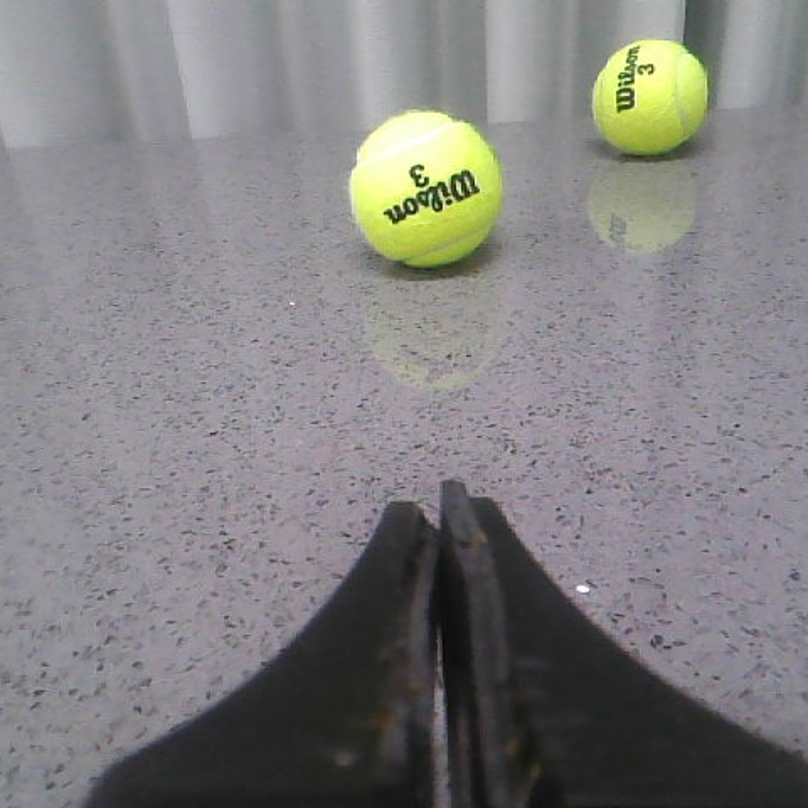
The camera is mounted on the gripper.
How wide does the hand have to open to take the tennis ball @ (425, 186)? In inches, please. 2.6 inches
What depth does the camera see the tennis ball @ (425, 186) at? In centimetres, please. 34.3 centimetres
